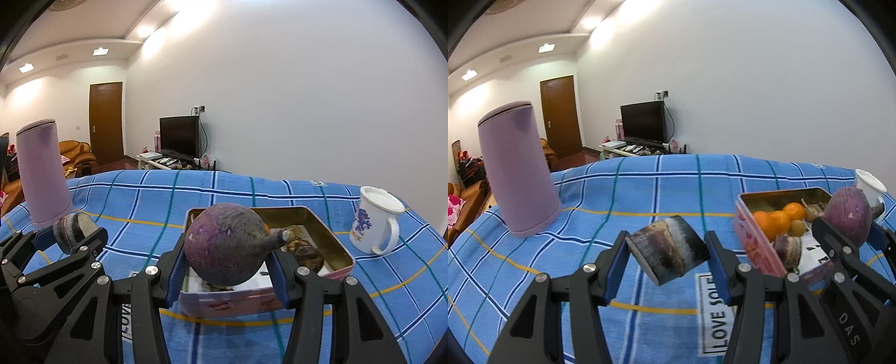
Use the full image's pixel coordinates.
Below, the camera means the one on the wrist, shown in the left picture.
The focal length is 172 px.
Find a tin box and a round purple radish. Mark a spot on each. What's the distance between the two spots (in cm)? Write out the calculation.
Tin box: at (336, 252), depth ≈ 18.7 cm
Round purple radish: at (224, 243), depth ≈ 8.2 cm
Offset in the image plane ≈ 15.9 cm
Depth offset = 18.7 - 8.2 = 10.5 cm
Distance = sqrt(offset in the image plane^2 + depth offset^2) = sqrt(15.9^2 + 10.5^2) = 19.1 cm
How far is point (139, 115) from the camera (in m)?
2.83
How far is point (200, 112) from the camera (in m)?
1.70
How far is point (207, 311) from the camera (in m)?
0.14
